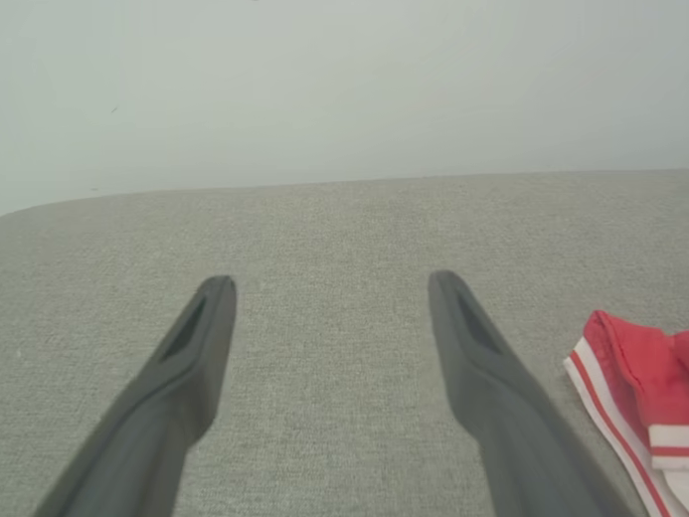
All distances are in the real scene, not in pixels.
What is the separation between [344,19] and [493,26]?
181 millimetres

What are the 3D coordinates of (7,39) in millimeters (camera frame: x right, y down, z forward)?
(-428, -279, 610)

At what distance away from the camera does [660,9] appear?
557 mm

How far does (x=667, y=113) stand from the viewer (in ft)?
2.041

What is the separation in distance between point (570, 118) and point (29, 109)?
730 millimetres

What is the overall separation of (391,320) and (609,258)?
16.1 centimetres

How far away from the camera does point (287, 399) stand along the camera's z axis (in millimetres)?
247

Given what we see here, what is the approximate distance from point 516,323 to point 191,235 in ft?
0.873

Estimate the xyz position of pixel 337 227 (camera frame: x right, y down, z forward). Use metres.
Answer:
(-0.005, -0.026, 0.396)

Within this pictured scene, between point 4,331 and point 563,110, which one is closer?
point 4,331

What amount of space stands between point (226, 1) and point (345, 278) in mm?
430

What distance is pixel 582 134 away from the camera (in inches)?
25.28

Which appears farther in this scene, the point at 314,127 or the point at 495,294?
the point at 314,127

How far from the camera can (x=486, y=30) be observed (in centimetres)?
57.9

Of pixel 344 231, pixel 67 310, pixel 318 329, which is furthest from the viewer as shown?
pixel 344 231

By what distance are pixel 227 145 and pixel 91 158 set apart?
199 millimetres

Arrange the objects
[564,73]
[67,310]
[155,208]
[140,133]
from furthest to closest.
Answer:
[140,133] > [564,73] > [155,208] > [67,310]

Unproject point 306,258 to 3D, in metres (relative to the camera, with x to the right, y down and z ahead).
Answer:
(-0.026, 0.000, 0.354)

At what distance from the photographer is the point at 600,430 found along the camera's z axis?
217mm

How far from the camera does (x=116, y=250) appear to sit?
39.6cm

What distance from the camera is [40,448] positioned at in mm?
235

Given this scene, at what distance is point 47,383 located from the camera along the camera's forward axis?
27.0 cm

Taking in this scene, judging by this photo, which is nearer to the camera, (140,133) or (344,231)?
(344,231)
